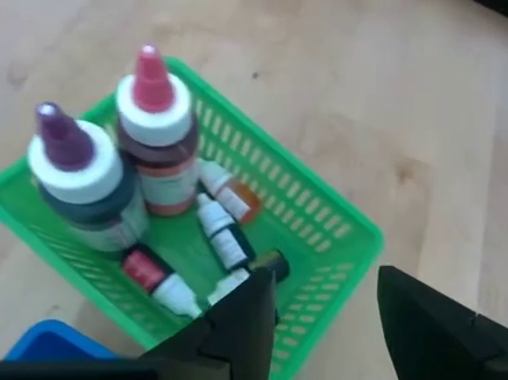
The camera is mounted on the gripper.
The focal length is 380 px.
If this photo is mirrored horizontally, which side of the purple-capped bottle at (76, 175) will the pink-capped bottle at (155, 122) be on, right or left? left
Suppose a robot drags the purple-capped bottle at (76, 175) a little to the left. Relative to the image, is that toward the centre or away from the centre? away from the centre
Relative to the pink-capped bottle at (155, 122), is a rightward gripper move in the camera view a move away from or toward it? away from
